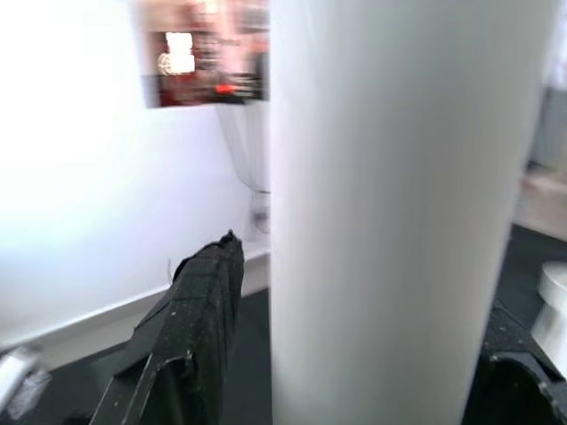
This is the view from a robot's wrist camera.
By my estimate, the surface at (481,86) is four centimetres from the camera.
Going straight from the surface at (212,333) to the surface at (481,86) covers six centimetres.
The picture puts the surface at (145,329) at a depth of seven centimetres.
The camera sees the surface at (282,266) at a depth of six centimetres.
The depth at the surface at (217,389) is seven centimetres.
